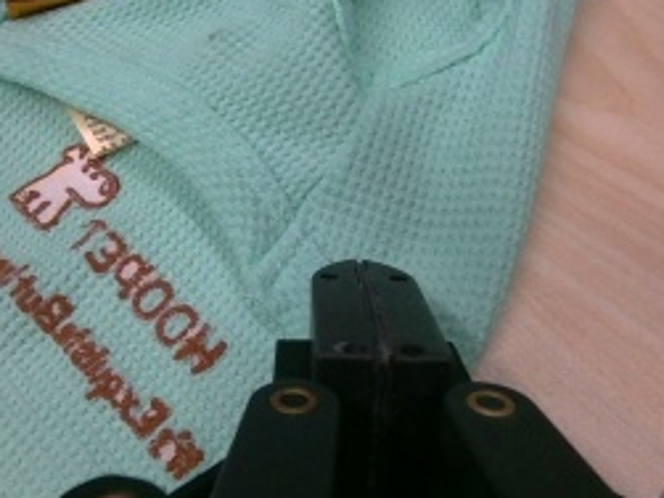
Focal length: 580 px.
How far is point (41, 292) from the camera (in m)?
0.13
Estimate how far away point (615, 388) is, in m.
0.11
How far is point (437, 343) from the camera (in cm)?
7.3
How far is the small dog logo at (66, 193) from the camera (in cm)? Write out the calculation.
Actual span ≈ 2.1 cm
Edge pixels: (35, 221), (99, 165)
Span in pixels = √((99 − 35)² + (221 − 165)²) = 85 px
Depth = focal length × actual span / span in pixels = 580 × 2.1 / 85 = 14.3 cm
